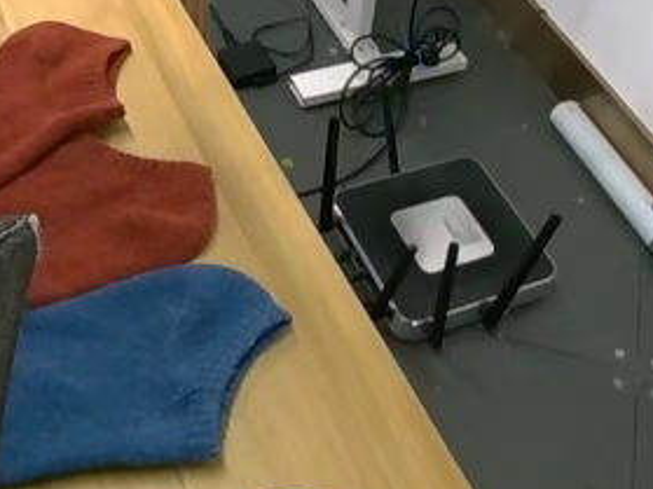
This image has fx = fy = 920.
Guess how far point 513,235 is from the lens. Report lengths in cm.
About 120.4 centimeters from the camera.
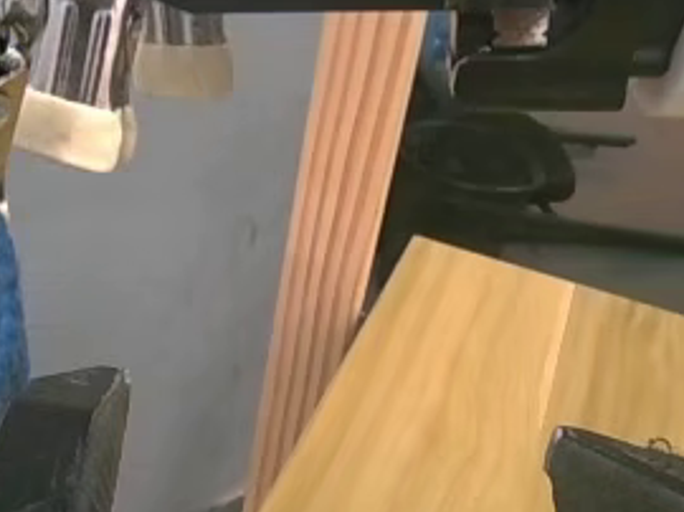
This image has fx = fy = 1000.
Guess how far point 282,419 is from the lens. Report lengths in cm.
About 60.7 centimeters from the camera.
